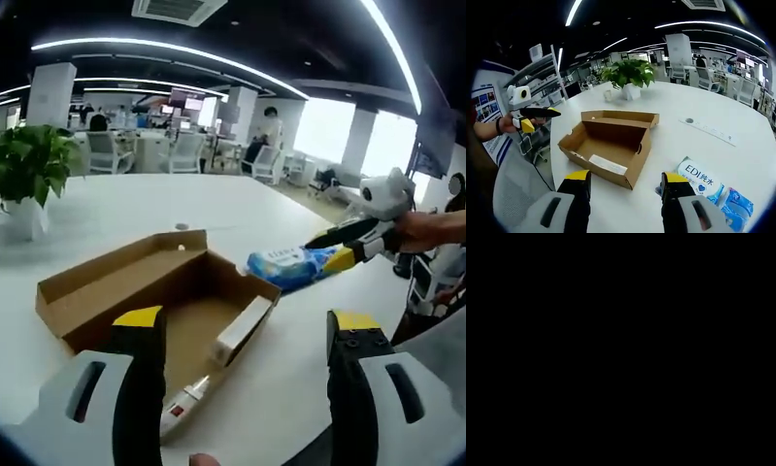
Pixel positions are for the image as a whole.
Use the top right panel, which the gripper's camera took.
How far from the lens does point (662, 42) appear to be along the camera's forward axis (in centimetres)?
412.6

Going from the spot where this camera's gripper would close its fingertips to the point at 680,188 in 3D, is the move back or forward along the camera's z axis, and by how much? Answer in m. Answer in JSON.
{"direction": "back", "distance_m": 0.060}

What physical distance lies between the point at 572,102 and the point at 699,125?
1.287m

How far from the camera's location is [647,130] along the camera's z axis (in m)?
0.278

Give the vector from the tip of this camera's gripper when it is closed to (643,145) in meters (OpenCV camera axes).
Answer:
(0.034, -0.004, 0.128)

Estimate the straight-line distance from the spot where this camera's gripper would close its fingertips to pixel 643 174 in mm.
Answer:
160

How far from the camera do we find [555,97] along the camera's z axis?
1769 mm

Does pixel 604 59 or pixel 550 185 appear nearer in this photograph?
pixel 550 185

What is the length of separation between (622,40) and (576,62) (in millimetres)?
2853

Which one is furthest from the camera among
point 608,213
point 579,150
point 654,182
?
point 579,150

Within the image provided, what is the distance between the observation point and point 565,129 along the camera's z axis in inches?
23.13

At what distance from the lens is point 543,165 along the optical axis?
1361 mm

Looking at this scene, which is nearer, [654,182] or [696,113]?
[654,182]

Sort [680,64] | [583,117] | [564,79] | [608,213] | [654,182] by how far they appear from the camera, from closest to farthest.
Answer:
[608,213] → [654,182] → [583,117] → [680,64] → [564,79]

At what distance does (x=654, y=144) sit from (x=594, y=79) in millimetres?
6066

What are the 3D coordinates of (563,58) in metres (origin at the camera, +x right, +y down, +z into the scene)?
(-3.205, -3.446, 3.670)

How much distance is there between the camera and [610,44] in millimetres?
4334

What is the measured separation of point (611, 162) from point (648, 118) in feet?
0.869

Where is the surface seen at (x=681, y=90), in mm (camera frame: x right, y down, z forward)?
(471, -299, 742)

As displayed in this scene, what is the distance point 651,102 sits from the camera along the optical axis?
0.628m

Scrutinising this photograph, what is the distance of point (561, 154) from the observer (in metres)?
0.392

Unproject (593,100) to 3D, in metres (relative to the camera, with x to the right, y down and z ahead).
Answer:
(-0.315, -0.238, 0.938)

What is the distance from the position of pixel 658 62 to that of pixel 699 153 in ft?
20.291

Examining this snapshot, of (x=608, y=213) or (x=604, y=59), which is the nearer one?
(x=608, y=213)

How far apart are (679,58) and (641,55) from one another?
214.5 cm

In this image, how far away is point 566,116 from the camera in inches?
30.62

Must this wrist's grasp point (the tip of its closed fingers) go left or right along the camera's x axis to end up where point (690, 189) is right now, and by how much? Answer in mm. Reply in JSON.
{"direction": "right", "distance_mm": 44}
